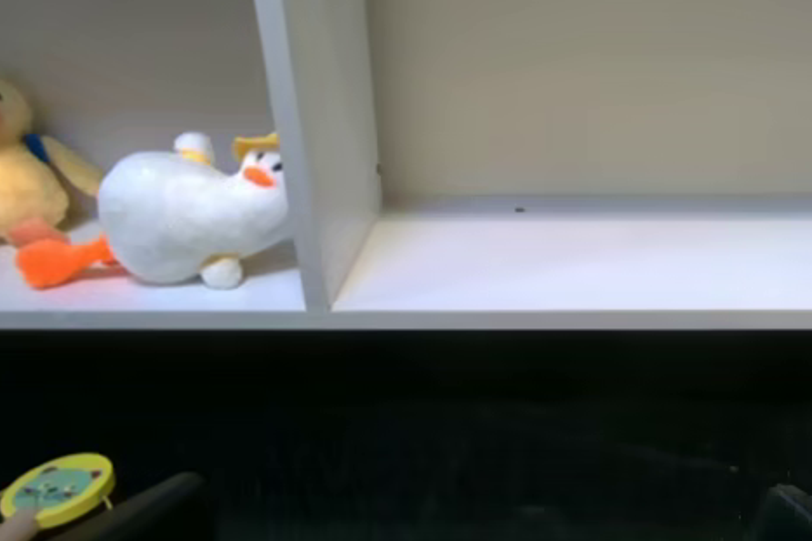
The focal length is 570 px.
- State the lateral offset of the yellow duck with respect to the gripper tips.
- 13.0 in left.
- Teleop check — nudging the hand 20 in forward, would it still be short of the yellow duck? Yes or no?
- No.
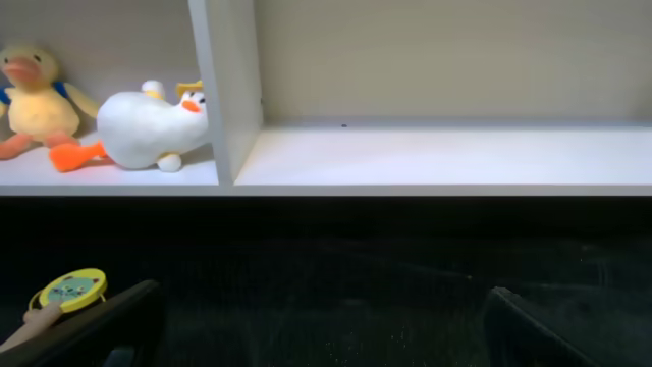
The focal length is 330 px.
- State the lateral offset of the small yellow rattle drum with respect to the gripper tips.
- 8.7 in left.
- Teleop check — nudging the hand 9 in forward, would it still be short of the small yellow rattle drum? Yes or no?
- No.
